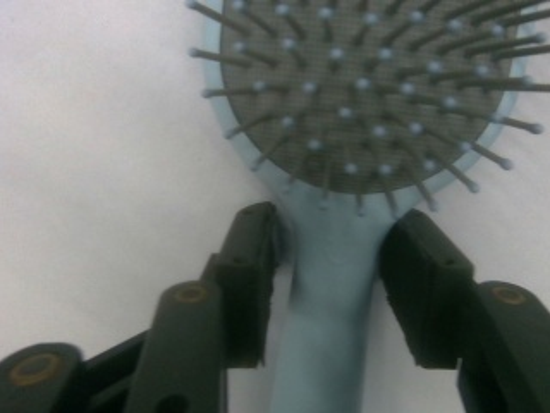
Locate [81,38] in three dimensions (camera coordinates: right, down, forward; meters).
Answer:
(-0.052, -0.046, 0.104)

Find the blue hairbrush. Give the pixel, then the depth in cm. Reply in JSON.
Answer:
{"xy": [361, 95], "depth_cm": 8.0}

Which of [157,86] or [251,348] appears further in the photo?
[157,86]

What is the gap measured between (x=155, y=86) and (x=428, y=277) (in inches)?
3.39

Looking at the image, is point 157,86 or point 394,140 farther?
point 157,86

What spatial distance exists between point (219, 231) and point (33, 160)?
5.8 cm

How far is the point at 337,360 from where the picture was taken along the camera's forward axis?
90mm

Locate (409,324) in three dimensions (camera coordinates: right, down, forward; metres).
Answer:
(0.029, 0.025, 0.079)

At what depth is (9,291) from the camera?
124mm

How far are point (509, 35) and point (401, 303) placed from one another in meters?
0.062

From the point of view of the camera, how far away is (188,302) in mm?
65

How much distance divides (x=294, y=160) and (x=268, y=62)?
0.072 feet

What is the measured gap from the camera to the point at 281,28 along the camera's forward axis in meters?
0.079

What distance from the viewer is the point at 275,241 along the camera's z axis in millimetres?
94

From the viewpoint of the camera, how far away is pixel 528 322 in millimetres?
58

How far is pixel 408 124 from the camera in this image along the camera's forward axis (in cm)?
8.0

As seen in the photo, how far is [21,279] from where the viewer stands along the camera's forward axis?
0.123 meters
